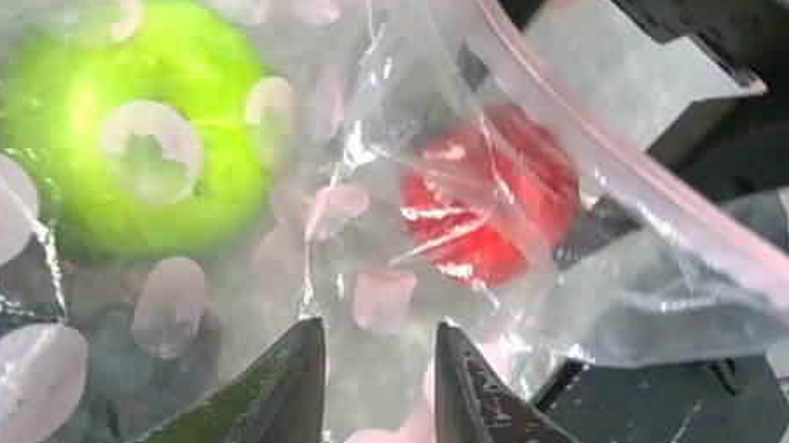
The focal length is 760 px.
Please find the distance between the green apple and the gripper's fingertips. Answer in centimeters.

7.9 centimetres

